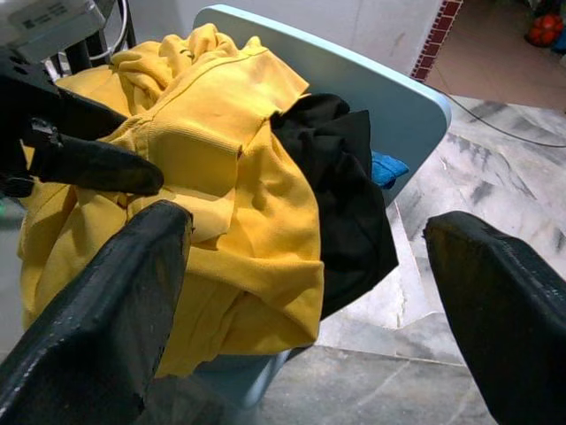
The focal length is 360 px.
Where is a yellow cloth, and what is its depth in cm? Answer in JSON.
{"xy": [197, 97], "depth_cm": 26.2}
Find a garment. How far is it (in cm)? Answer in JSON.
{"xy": [325, 137], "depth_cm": 29.3}
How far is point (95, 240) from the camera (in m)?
0.213
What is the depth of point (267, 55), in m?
0.376
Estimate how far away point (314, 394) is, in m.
0.751
